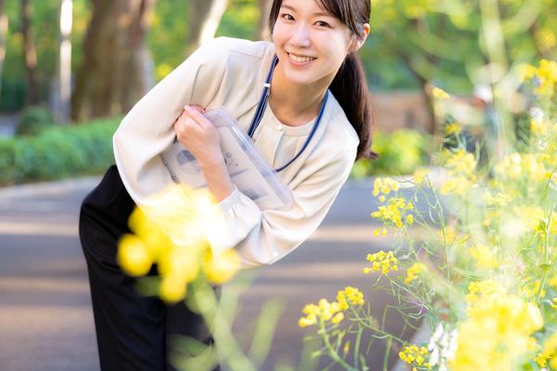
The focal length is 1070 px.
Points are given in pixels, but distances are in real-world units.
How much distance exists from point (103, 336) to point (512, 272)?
1285 mm

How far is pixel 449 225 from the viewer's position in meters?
4.82

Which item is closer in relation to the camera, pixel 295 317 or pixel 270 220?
pixel 270 220

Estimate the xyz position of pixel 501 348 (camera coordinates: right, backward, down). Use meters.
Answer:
(0.38, -1.80, 0.27)

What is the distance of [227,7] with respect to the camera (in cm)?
3374

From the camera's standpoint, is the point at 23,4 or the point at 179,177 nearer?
the point at 179,177

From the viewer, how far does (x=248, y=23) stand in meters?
38.0

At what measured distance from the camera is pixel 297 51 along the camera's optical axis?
9.75 feet

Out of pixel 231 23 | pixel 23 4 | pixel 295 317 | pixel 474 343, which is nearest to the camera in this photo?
pixel 474 343

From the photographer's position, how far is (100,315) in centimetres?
338

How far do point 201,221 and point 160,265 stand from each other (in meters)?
0.42

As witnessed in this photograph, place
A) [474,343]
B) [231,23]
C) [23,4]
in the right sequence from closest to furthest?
[474,343] → [23,4] → [231,23]

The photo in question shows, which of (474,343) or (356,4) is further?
(356,4)

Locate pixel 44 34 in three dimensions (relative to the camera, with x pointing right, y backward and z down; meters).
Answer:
(-10.56, -48.64, -6.84)

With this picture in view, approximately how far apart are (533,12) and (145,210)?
1215mm

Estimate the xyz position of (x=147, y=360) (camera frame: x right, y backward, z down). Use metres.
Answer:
(-0.40, -3.30, 0.53)

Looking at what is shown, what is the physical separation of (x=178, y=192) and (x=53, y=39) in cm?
4687

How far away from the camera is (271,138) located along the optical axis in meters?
3.19

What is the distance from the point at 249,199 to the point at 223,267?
1.07ft

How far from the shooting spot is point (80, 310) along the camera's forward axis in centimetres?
714

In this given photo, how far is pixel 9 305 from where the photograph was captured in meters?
7.20

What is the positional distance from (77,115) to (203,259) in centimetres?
2391

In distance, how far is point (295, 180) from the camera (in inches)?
127
